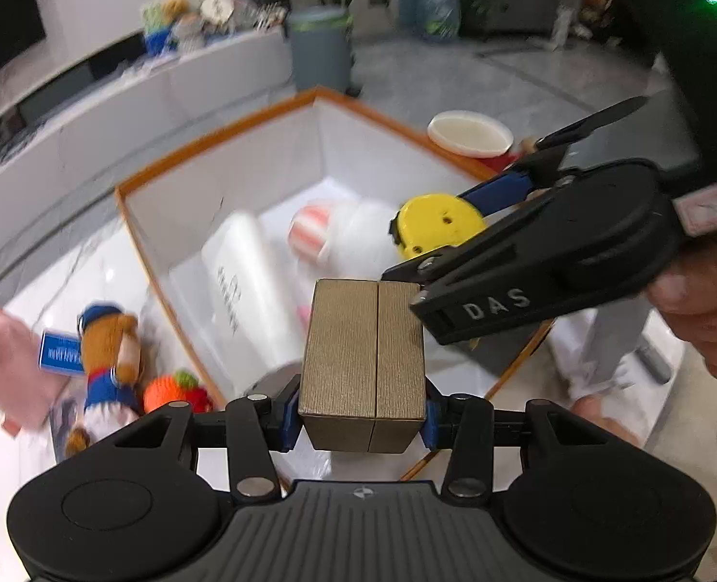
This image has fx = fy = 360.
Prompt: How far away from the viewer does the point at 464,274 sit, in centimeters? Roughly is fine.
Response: 10cm

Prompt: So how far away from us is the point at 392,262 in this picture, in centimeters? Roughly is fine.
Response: 26cm

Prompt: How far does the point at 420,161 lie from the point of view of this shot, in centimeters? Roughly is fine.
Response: 27cm

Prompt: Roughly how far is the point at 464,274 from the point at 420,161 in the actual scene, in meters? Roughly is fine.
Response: 0.19m

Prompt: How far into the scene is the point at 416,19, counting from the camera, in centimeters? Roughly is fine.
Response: 190cm

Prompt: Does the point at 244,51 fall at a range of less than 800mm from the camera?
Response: no

